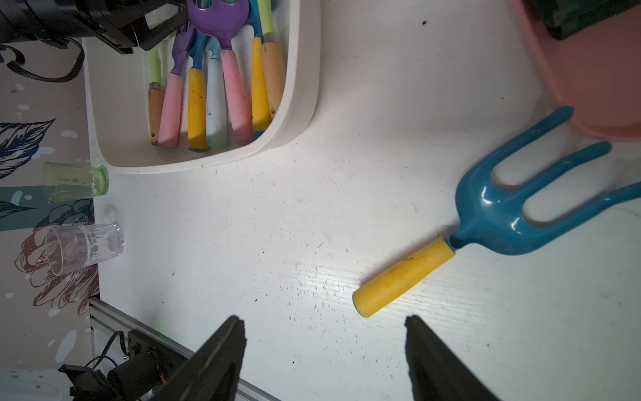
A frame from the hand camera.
The straight-line distance between the gripper tips and the blue fork is 16.0cm.
The lateral correction needed for the yellow handle seen at (x=390, y=284) is to the right.
To reach the pink handle seen at (x=172, y=105), the hand has to go left.
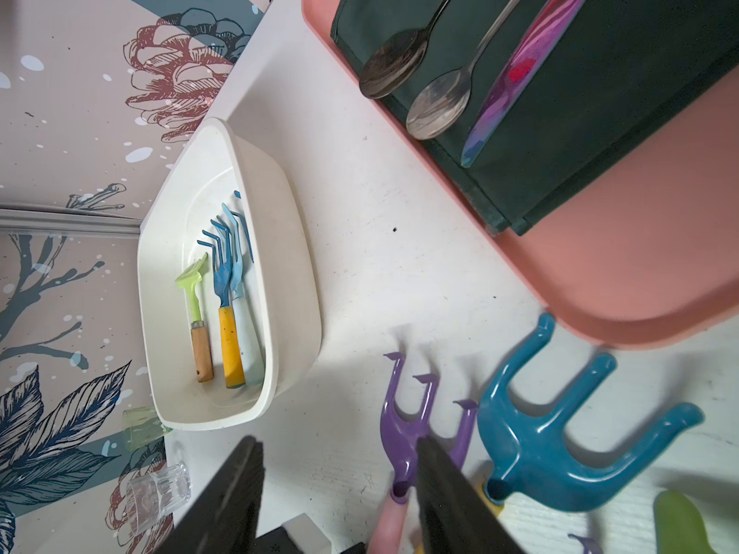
The straight-line distance between the gripper tips and the yellow handle seen at (x=233, y=372) is 34.5cm.
The lateral correction needed for the pink handle seen at (x=387, y=533) is to the right.
